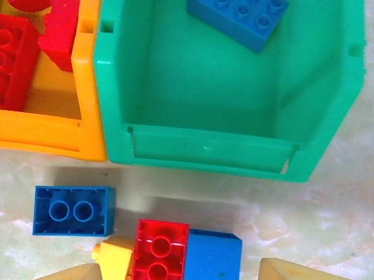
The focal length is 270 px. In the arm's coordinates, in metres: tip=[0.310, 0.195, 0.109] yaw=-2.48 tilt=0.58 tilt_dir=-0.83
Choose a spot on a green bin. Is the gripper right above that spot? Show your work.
Green bin: pixel (201, 146)
Going straight down, the gripper lands at: (186, 246)
Offset right in the image ≈ 0.010 m
Offset up in the image ≈ 0.057 m
Image right, in the arm's axes = (cos(yaw), sin(yaw)) = (cos(-2.48), sin(-2.48)) = (-0.789, -0.614)
Image up, in the arm's axes = (-sin(yaw), cos(yaw)) = (0.614, -0.789)
Move = offset right × image right + offset up × image up = 0.010 × (-0.789, -0.614) + 0.057 × (0.614, -0.789) = (0.027, -0.051) m
Goal = tip + move = (0.310, 0.195) + (0.027, -0.051) = (0.337, 0.144) m
Distance to move = √(0.027² + (-0.051)²) = 0.058 m
Lined up (within 0.02 m)? 0.058 ≥ 0.02, so no
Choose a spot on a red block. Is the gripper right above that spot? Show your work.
Red block: pixel (157, 272)
Going straight down, the gripper lands at: (186, 246)
Offset right in the image ≈ -0.020 m
Offset up in the image ≈ -0.017 m
Image right, in the arm's axes = (cos(yaw), sin(yaw)) = (cos(-2.48), sin(-2.48)) = (-0.789, -0.614)
Image up, in the arm's axes = (-sin(yaw), cos(yaw)) = (0.614, -0.789)
Move = offset right × image right + offset up × image up = -0.020 × (-0.789, -0.614) + (-0.017) × (0.614, -0.789) = (0.005, 0.026) m
Goal = tip + move = (0.310, 0.195) + (0.005, 0.026) = (0.315, 0.221) m
Distance to move = √(0.005² + 0.026²) = 0.026 m
Lined up (within 0.02 m)? 0.026 ≥ 0.02, so no
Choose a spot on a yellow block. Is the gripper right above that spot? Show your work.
Yellow block: pixel (116, 275)
Going straight down, the gripper lands at: (186, 246)
Offset right in the image ≈ -0.041 m
Offset up in the image ≈ -0.016 m
Image right, in the arm's axes = (cos(yaw), sin(yaw)) = (cos(-2.48), sin(-2.48)) = (-0.789, -0.614)
Image up, in the arm's axes = (-sin(yaw), cos(yaw)) = (0.614, -0.789)
Move = offset right × image right + offset up × image up = -0.041 × (-0.789, -0.614) + (-0.016) × (0.614, -0.789) = (0.023, 0.038) m
Goal = tip + move = (0.310, 0.195) + (0.023, 0.038) = (0.333, 0.233) m
Distance to move = √(0.023² + 0.038²) = 0.044 m
Lined up (within 0.02 m)? 0.044 ≥ 0.02, so no
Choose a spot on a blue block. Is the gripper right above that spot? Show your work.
Blue block: pixel (214, 265)
Going straight down, the gripper lands at: (186, 246)
Offset right in the image ≈ 0.016 m
Offset up in the image ≈ -0.011 m
Image right, in the arm's axes = (cos(yaw), sin(yaw)) = (cos(-2.48), sin(-2.48)) = (-0.789, -0.614)
Image up, in the arm's axes = (-sin(yaw), cos(yaw)) = (0.614, -0.789)
Move = offset right × image right + offset up × image up = 0.016 × (-0.789, -0.614) + (-0.011) × (0.614, -0.789) = (-0.019, -0.001) m
Goal = tip + move = (0.310, 0.195) + (-0.019, -0.001) = (0.291, 0.194) m
Distance to move = √((-0.019)² + (-0.001)²) = 0.019 m
Lined up (within 0.02 m)? 0.019 < 0.02, so yes
